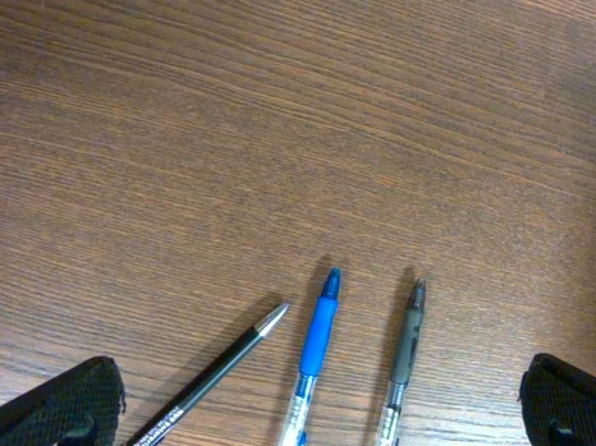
> In the wrist cam view, is the blue pen at pixel (294, 436) up or down from where the gripper points, and by how much, in cm? Roughly is fine.
Down by 12 cm
> Give the end-effector-frame move to the black pen at pixel (146, 438), all three parts. I need it in cm. Roughly is fine.
Left by 9 cm, down by 11 cm and forward by 7 cm
> Which way should the end effector shift to line up with the blue pen at pixel (294, 436), left or right?
Left
> How much more must the gripper move forward for its fingers to be level with the blue pen at pixel (294, 436), in cm? Roughly is fine.
8 cm
